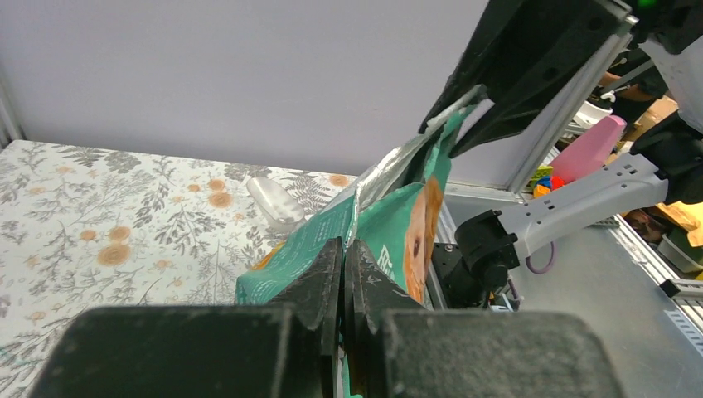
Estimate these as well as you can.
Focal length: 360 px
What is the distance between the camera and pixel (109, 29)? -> 55.1 cm
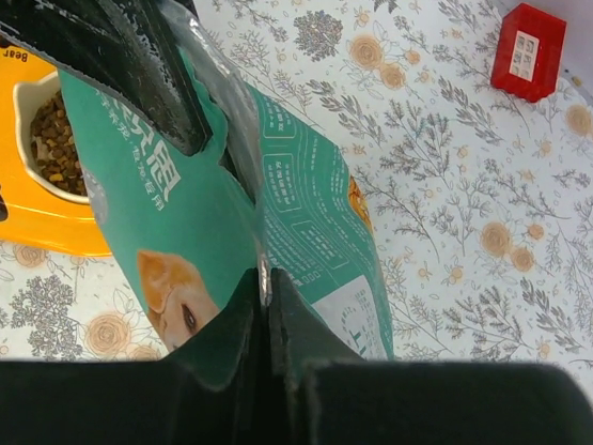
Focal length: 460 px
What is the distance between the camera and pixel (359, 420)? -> 3.1 cm
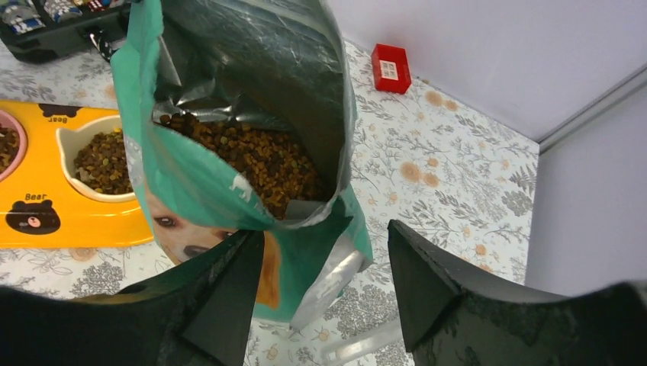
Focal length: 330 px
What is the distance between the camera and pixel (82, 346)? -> 4.4 cm
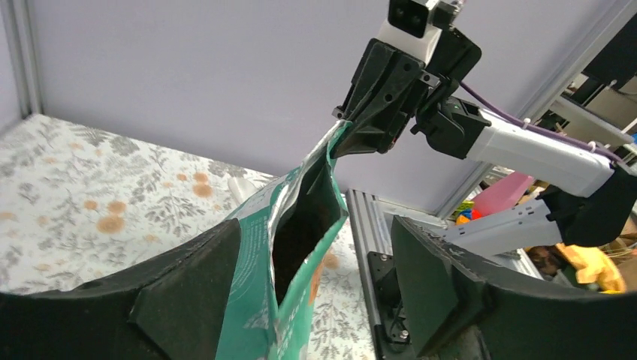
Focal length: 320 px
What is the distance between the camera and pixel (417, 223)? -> 89.5 cm
